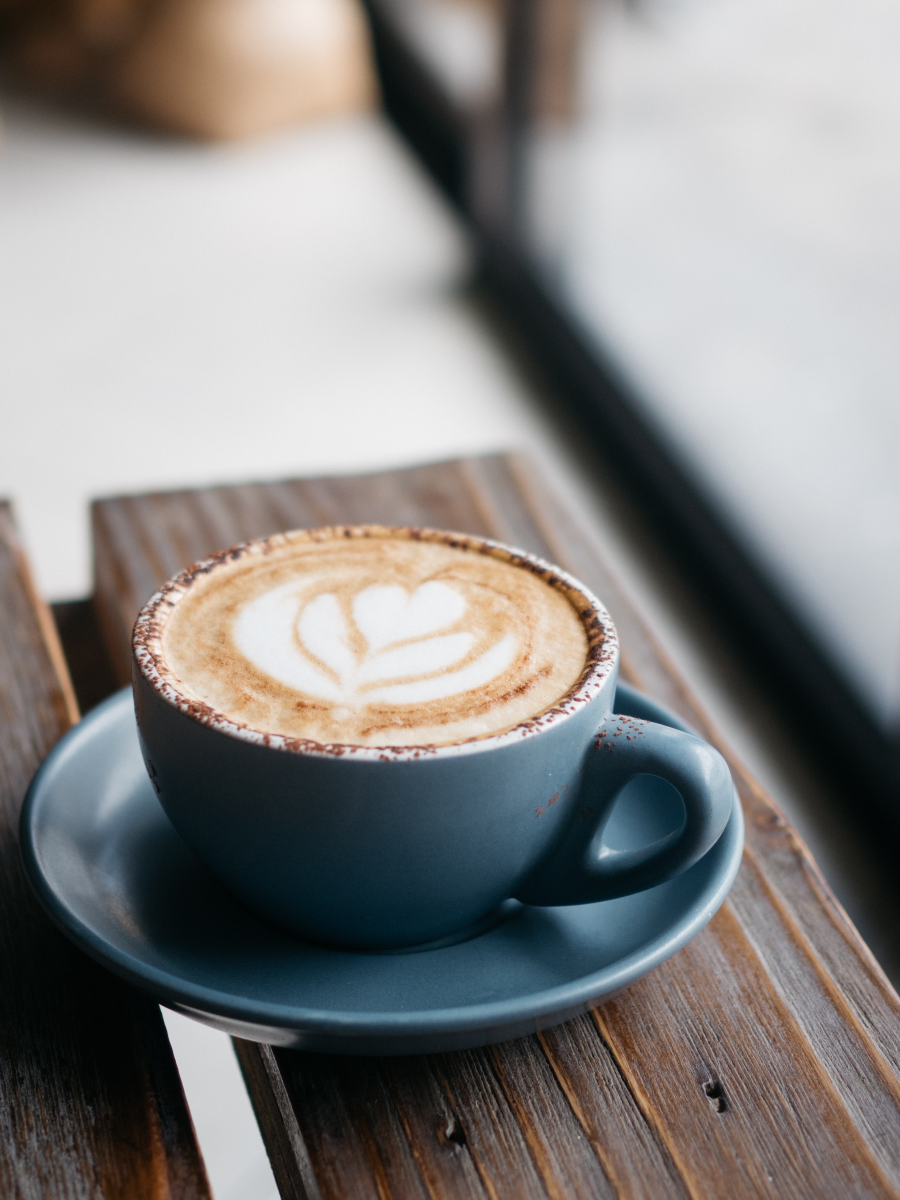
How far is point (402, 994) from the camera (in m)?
0.495
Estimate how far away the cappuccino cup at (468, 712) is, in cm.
48.6
